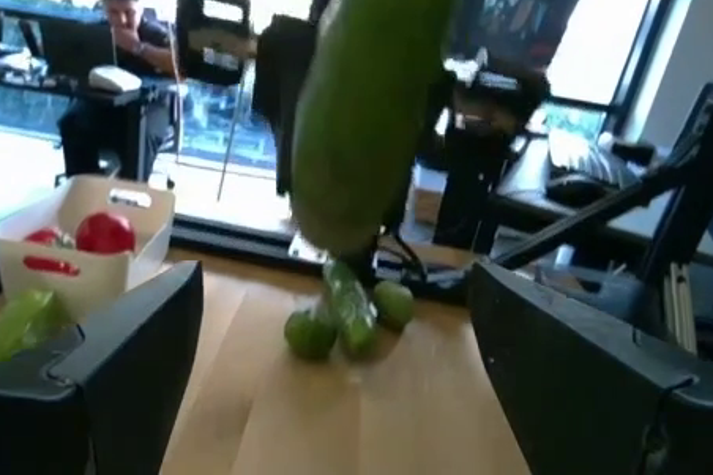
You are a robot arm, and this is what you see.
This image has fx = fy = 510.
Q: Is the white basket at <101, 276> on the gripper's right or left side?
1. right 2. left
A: 2.
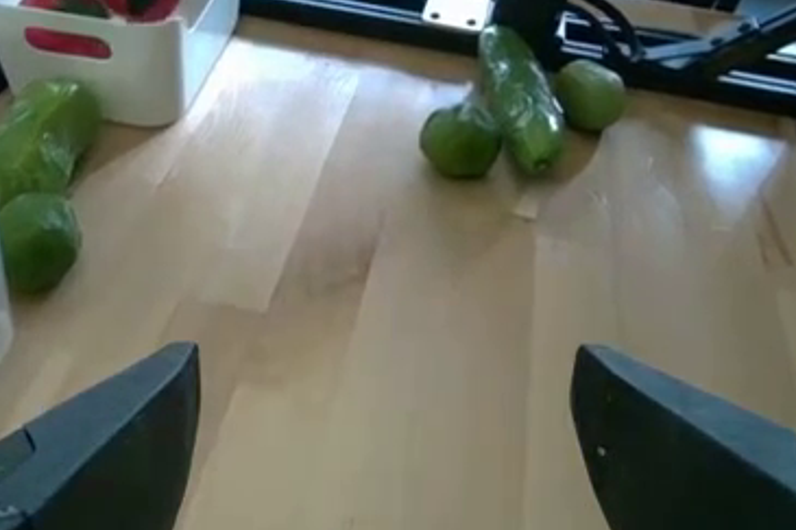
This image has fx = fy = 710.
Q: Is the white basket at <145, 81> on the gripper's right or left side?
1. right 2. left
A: 2.
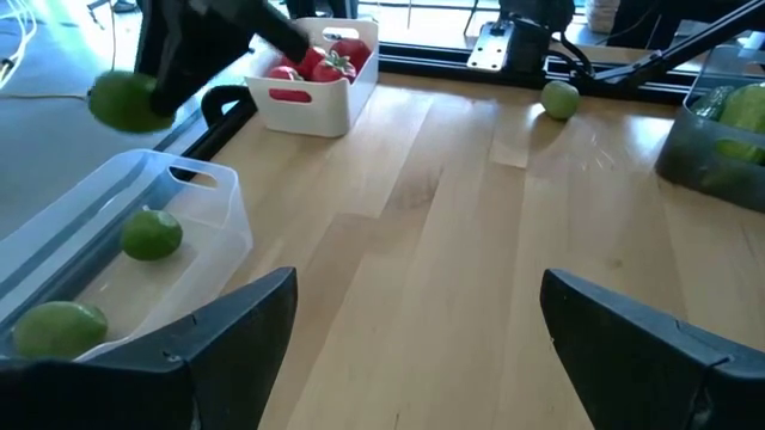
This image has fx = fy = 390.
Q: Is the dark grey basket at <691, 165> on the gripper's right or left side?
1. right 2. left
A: 1.
